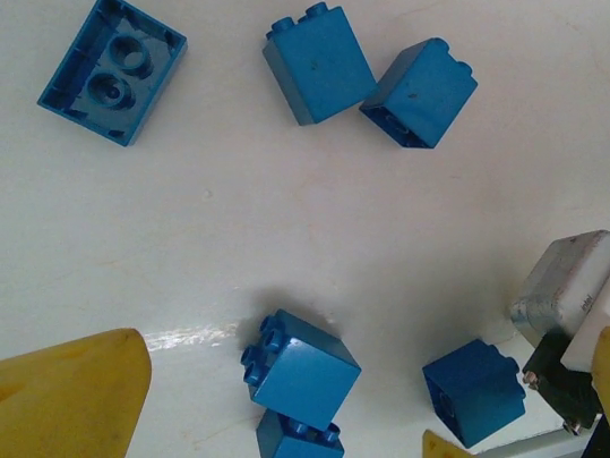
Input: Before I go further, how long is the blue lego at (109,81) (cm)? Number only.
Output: 4.6
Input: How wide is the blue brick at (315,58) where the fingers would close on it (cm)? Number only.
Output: 3.8
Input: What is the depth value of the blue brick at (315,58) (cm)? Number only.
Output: 17.7
